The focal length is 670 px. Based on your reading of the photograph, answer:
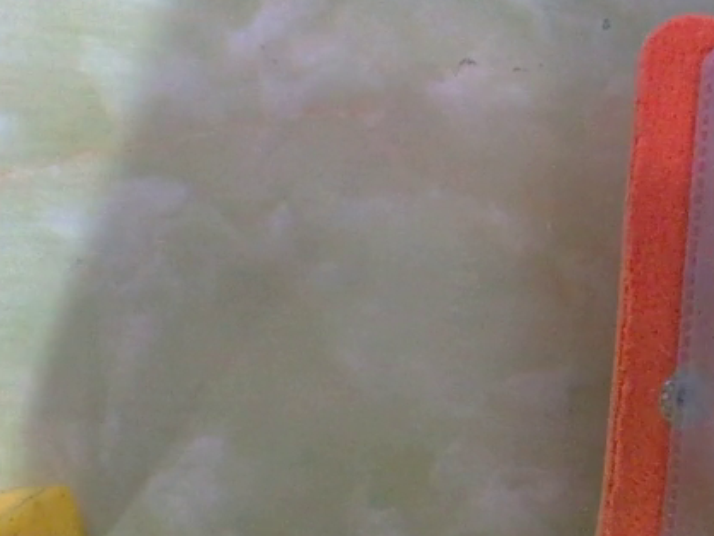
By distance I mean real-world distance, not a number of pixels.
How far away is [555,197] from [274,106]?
4.6 centimetres

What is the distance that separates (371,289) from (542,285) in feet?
0.091

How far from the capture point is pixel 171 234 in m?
0.099

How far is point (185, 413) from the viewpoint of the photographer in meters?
0.099

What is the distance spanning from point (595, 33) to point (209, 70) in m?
0.062

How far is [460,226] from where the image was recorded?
104 millimetres

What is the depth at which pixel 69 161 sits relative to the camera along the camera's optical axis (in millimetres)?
97

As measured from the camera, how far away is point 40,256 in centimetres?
9.7

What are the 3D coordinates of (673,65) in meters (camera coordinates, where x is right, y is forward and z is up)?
(0.045, 0.093, 0.029)

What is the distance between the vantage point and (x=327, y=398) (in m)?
0.102

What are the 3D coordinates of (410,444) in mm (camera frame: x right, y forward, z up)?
(8, 103, -27)

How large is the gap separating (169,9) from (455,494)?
85 mm

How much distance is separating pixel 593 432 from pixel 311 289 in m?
0.051

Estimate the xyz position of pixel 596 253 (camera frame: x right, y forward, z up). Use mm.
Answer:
(39, 107, 2)

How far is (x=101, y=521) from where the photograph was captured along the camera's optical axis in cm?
9.8

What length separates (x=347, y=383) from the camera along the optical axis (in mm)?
102

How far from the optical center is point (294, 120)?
0.101 meters
